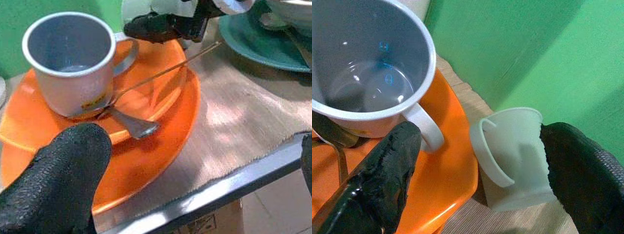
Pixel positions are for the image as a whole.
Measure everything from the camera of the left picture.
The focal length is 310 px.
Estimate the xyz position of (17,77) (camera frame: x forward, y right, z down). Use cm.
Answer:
(47.1, -20.5, -5.8)

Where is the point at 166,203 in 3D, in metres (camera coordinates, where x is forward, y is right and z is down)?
(0.255, 0.009, 0.072)

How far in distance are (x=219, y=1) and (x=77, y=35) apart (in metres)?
0.162

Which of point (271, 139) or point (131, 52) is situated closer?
point (271, 139)

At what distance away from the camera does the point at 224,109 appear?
1.021 feet

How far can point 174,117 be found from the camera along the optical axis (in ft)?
1.002

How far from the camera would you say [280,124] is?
10.98 inches

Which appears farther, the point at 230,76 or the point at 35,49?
the point at 230,76

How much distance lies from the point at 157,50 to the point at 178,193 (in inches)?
6.07

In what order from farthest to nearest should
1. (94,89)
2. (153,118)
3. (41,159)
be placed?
1. (94,89)
2. (153,118)
3. (41,159)

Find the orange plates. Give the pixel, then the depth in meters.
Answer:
[171,136], 0.291 meters

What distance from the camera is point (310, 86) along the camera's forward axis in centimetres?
30.1

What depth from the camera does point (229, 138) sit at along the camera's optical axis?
283 millimetres

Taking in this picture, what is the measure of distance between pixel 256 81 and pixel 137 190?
17.4 cm

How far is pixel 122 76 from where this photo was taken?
35.6 centimetres

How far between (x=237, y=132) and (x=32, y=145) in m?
0.183

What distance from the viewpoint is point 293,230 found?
0.814 m

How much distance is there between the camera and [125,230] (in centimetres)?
25.0
